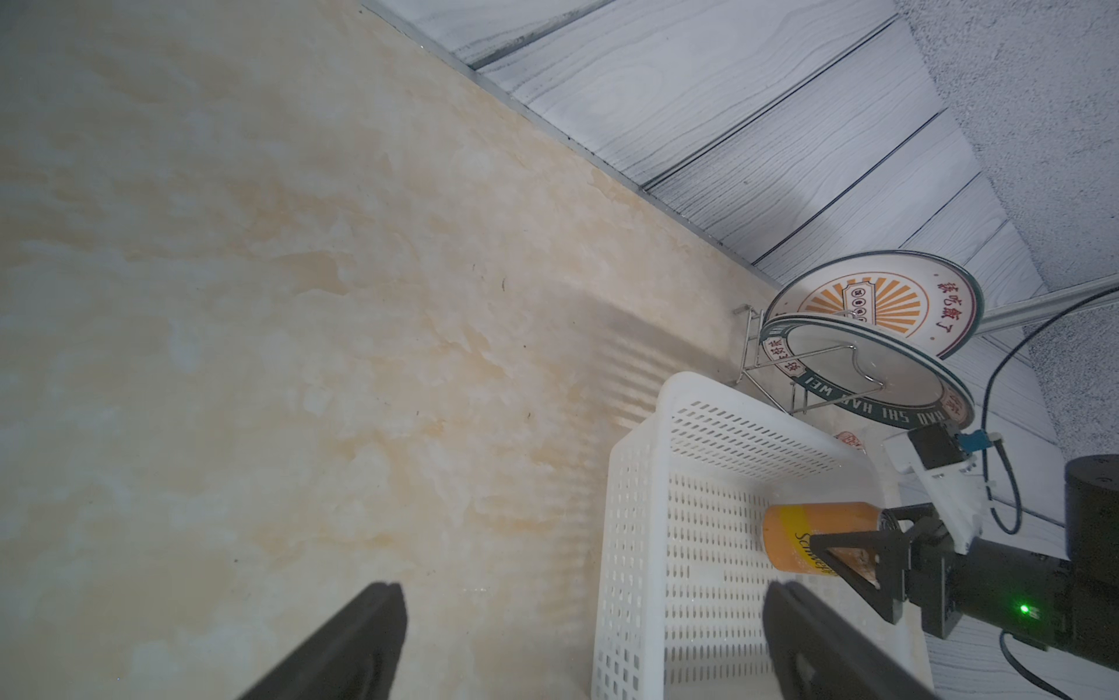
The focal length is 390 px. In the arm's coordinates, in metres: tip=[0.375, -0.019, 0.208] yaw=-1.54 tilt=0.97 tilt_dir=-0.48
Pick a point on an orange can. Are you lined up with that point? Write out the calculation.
Orange can: at (794, 521)
Going straight down, the gripper lands at: (394, 543)
Offset right in the picture ≈ 0.354 m
Offset up in the picture ≈ 0.007 m
Picture right, in the arm's axes = (cos(yaw), sin(yaw)) = (cos(-1.54), sin(-1.54)) = (0.031, -1.000)
Picture up, in the arm's axes = (-sin(yaw), cos(yaw)) = (1.000, 0.031)
Move = offset right · picture right + offset up · picture up = 0.354 · (0.031, -1.000) + 0.007 · (1.000, 0.031) = (0.018, -0.354) m
Goal = tip + move = (0.375, -0.019) + (0.018, -0.354) = (0.393, -0.373) m
Distance to move = √(0.018² + (-0.354)²) = 0.354 m
Lined up (within 0.02 m)? 0.354 ≥ 0.02, so no
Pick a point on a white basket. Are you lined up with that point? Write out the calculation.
White basket: at (717, 458)
Going straight down, the gripper lands at: (394, 543)
Offset right in the picture ≈ 0.287 m
Offset up in the picture ≈ 0.063 m
Picture right, in the arm's axes = (cos(yaw), sin(yaw)) = (cos(-1.54), sin(-1.54)) = (0.031, -1.000)
Picture up, in the arm's axes = (-sin(yaw), cos(yaw)) = (1.000, 0.031)
Move = offset right · picture right + offset up · picture up = 0.287 · (0.031, -1.000) + 0.063 · (1.000, 0.031) = (0.072, -0.285) m
Goal = tip + move = (0.375, -0.019) + (0.072, -0.285) = (0.447, -0.304) m
Distance to move = √(0.072² + (-0.285)²) = 0.294 m
Lined up (within 0.02 m)? 0.294 ≥ 0.02, so no
